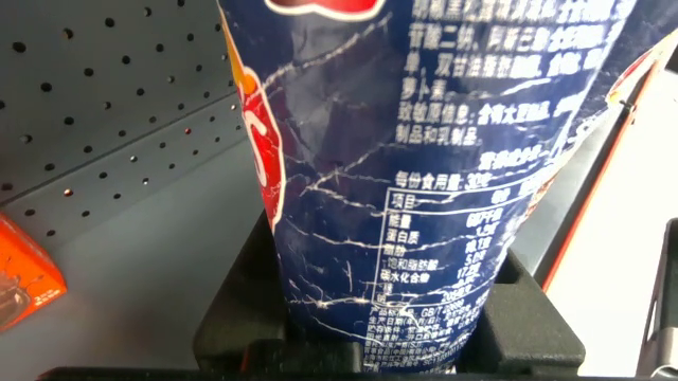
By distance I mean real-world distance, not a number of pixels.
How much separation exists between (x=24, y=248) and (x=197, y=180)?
126mm

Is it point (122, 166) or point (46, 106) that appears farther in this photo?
point (122, 166)

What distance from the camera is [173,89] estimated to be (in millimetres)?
252

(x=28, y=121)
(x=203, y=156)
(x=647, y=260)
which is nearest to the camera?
(x=28, y=121)

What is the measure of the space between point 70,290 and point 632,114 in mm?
593

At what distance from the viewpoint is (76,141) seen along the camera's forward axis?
0.22 metres

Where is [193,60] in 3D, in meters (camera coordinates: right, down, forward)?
(-0.106, -0.099, 0.253)

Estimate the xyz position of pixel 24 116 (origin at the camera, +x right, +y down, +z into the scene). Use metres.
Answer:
(-0.176, -0.044, 0.192)

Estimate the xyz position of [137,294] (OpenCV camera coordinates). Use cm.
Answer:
(-13.7, 6.8, 23.4)

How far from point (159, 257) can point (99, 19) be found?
15.8 centimetres

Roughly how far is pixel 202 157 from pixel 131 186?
0.205 feet

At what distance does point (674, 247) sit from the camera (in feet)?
1.31

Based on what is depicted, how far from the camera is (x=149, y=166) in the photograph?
0.886 ft

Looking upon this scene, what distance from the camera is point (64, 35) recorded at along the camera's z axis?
18.9 cm

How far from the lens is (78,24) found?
18.9 cm

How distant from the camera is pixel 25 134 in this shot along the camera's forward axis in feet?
0.66

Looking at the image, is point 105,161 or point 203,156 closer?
point 105,161

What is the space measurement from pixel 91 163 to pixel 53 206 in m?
0.04

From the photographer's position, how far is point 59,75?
0.637 ft

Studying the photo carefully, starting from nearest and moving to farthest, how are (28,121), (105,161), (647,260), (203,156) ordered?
(28,121) < (105,161) < (203,156) < (647,260)

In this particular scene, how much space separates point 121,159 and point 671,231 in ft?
1.92

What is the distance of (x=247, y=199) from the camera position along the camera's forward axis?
30.0 cm

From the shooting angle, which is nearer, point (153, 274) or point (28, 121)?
point (28, 121)
